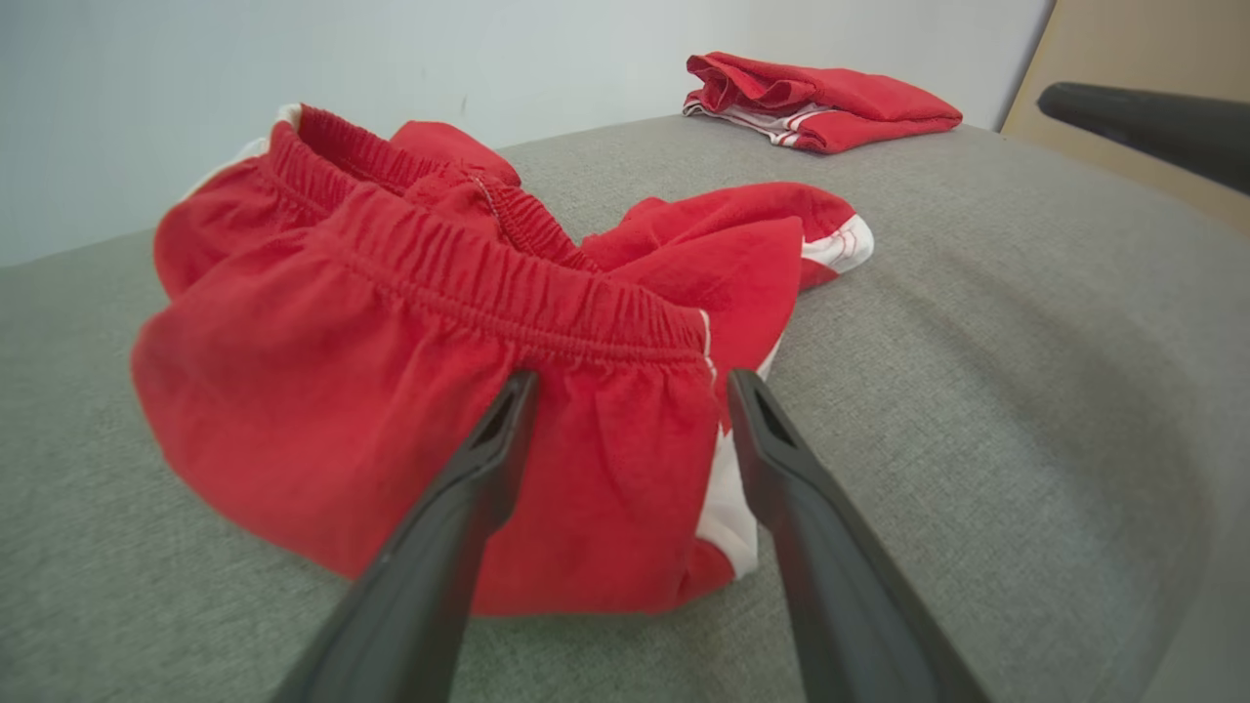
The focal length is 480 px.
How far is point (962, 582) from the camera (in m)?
0.119
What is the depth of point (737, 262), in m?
0.164
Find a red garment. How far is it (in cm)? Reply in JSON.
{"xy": [826, 110], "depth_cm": 33.7}
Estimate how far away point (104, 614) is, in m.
0.104
